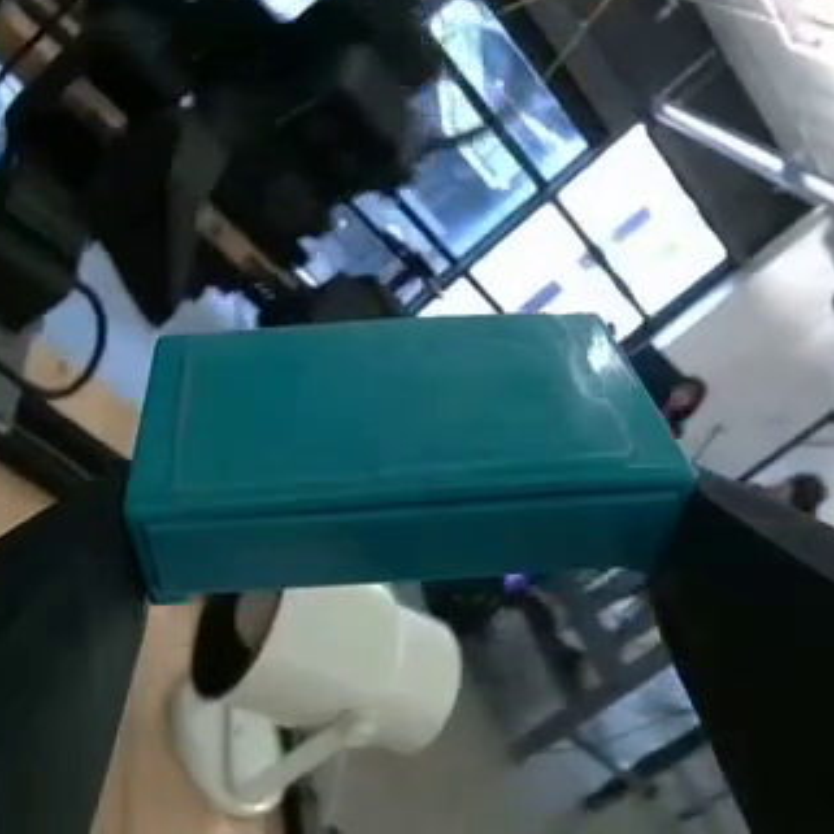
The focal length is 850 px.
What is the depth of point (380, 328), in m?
0.117
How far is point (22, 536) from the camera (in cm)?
8.4
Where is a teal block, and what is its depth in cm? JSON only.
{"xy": [401, 455], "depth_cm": 9.6}
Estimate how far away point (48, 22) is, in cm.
137.3
